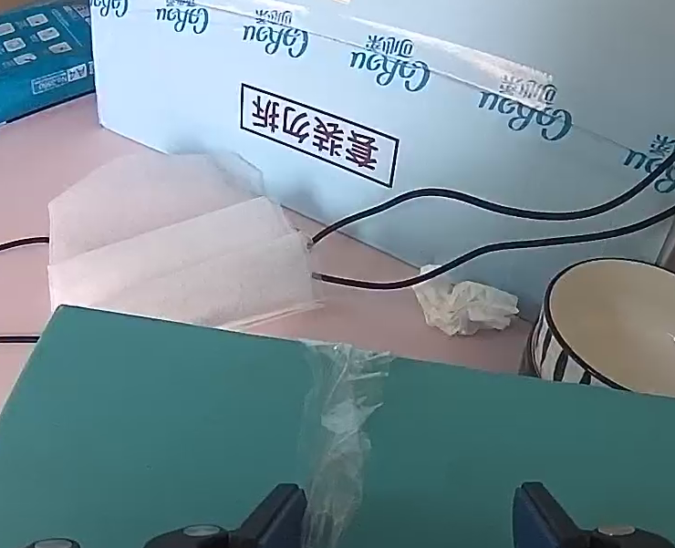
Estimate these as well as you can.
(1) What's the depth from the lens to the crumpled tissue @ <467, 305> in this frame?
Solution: Roughly 38.2 cm.
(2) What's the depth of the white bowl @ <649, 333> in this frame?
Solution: Roughly 33.3 cm.
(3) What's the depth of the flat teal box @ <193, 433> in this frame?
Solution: Roughly 17.1 cm.
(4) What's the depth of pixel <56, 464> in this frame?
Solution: Roughly 16.0 cm.
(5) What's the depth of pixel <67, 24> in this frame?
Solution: Roughly 63.5 cm.
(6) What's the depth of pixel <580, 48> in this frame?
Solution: Roughly 30.8 cm.
